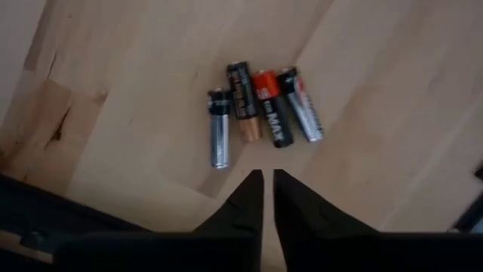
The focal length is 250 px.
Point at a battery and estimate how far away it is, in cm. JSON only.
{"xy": [266, 83], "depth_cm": 15.4}
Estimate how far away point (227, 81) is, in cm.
16.5
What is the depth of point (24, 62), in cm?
14.4
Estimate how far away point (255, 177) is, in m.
0.10
